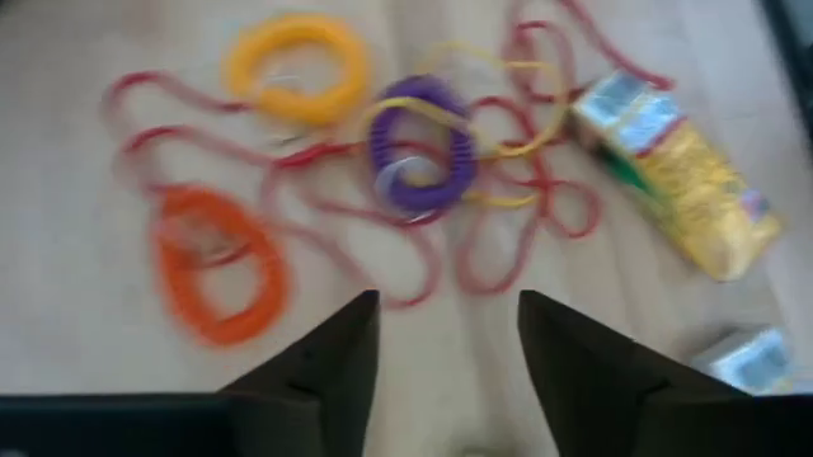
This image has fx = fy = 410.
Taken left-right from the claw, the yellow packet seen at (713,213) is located 10.9 cm right.
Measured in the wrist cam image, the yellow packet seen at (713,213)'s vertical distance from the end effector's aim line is 0.8 cm up.
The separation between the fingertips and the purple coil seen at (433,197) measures 6.4 cm.
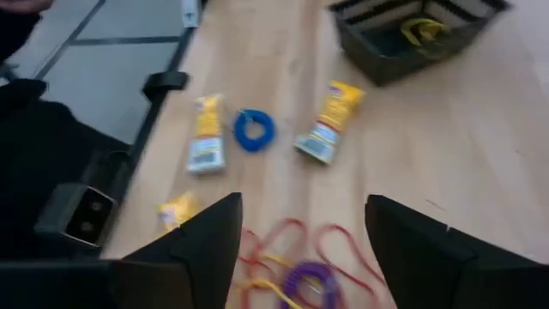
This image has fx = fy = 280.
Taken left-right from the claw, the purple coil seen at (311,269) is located 1.6 cm right.
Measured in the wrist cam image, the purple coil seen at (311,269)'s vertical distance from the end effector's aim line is 9.7 cm down.
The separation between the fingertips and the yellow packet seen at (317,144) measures 14.5 cm.
